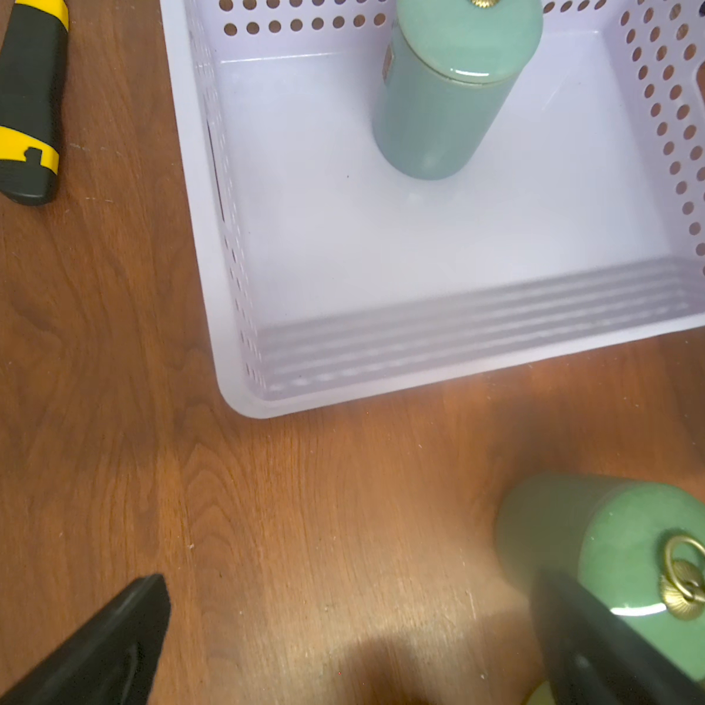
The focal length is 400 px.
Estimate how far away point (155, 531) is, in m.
0.23
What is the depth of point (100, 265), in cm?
25.0
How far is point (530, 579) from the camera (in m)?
0.22
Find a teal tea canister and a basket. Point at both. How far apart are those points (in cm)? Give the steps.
Teal tea canister: pixel (462, 45), depth ~ 20.0 cm
Basket: pixel (634, 214), depth ~ 29.8 cm
Gap across the image ~ 16.3 cm
Depth gap = 29.8 - 20.0 = 9.8 cm
Distance = sqrt(gap across the image**2 + depth gap**2) = sqrt(16.3**2 + 9.8**2) = 19.0 cm
